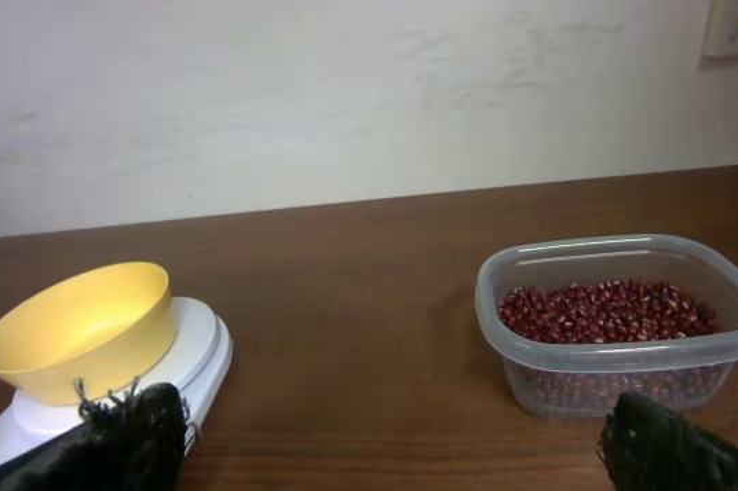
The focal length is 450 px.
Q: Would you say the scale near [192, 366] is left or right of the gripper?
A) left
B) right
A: A
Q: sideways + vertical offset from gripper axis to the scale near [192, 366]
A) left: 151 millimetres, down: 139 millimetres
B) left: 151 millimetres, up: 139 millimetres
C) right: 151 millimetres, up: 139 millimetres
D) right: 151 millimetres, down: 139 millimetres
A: A
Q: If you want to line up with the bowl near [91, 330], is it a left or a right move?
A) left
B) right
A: A
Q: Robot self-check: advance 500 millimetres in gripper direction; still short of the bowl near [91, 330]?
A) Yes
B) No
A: B
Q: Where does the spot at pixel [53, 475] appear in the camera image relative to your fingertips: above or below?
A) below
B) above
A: A
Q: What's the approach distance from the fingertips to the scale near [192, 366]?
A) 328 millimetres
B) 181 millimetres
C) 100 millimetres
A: B
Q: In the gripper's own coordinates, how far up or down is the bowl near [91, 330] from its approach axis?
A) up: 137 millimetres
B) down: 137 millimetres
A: B
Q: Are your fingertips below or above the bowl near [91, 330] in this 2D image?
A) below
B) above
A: A
